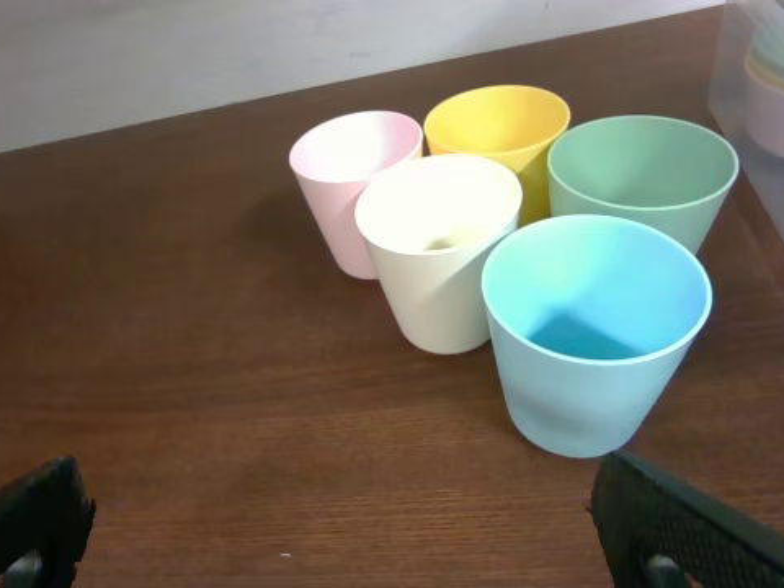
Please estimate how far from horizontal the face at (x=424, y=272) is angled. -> 86°
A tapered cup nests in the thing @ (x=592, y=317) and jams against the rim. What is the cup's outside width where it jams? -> 7 cm
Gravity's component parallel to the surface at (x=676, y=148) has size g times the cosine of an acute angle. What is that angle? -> 11°
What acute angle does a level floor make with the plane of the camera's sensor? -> 46°
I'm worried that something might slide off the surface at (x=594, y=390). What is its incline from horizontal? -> 82°
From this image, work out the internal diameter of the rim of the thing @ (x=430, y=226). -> 7 cm
